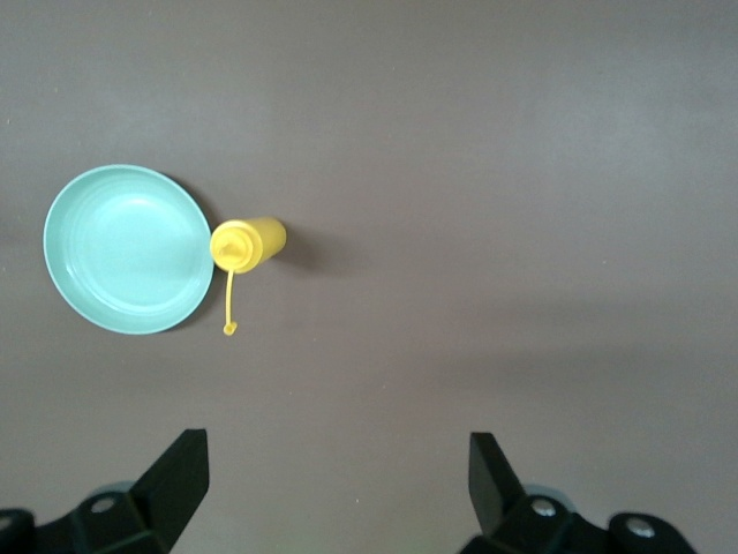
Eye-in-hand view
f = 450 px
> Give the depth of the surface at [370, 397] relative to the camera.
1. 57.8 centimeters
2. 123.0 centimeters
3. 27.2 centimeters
1
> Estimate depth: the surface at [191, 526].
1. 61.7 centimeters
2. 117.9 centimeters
1
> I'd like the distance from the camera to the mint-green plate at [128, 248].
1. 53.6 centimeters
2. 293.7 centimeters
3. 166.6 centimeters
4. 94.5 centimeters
1
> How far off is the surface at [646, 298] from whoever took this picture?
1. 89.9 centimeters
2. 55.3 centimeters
2
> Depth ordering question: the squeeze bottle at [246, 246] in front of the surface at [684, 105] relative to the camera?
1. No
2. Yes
2
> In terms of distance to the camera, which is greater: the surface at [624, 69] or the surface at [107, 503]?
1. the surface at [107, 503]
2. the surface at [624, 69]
2
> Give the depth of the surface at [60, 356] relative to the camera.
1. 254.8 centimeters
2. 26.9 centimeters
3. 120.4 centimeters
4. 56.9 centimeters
4
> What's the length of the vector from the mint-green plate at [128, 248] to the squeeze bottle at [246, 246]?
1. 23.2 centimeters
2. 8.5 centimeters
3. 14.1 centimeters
1
